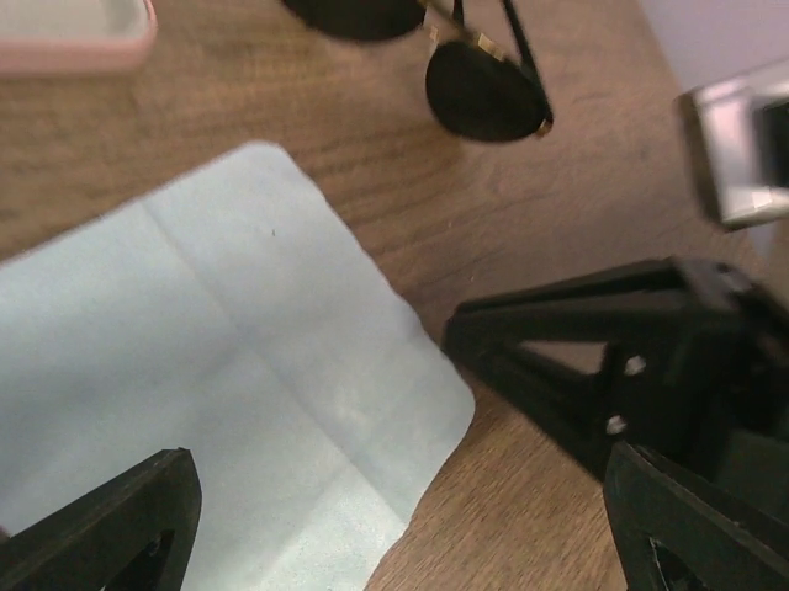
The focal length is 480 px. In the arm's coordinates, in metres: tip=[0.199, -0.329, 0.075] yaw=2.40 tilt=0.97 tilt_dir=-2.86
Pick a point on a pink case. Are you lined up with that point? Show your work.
Pink case: pixel (22, 56)
Where the gripper would land, going straight down: (265, 475)
Offset right in the picture ≈ -0.083 m
Offset up in the picture ≈ 0.108 m
Picture right, in the arm's axes = (cos(yaw), sin(yaw)) = (cos(2.40), sin(2.40)) = (-0.737, 0.675)
Picture up, in the arm's axes = (-sin(yaw), cos(yaw)) = (-0.675, -0.737)
Move = offset right × picture right + offset up × picture up = -0.083 × (-0.737, 0.675) + 0.108 × (-0.675, -0.737) = (-0.012, -0.136) m
Goal = tip + move = (0.199, -0.329) + (-0.012, -0.136) = (0.187, -0.465) m
Length of the move = √((-0.012)² + (-0.136)²) = 0.137 m
Lined up (within 0.02 m)? 0.137 ≥ 0.02, so no
